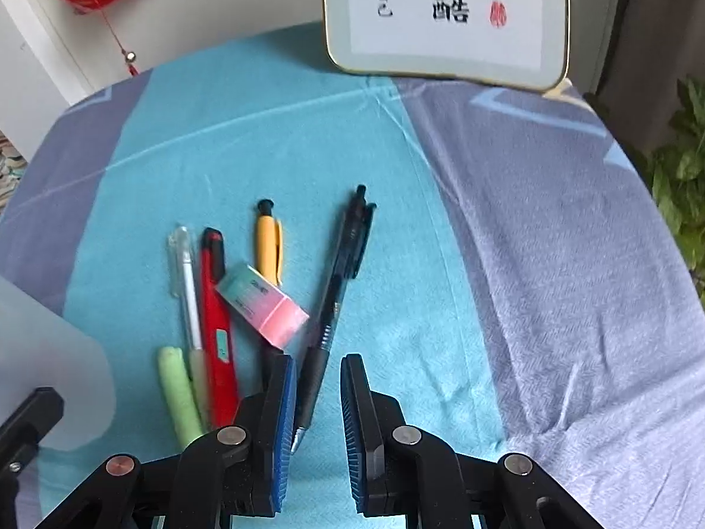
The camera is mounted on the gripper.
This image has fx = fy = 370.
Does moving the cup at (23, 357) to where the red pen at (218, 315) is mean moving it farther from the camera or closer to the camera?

farther

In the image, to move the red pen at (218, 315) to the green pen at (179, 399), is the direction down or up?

down

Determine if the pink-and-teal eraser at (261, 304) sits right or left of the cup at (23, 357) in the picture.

right

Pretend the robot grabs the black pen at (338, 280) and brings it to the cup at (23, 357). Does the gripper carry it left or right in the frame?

left

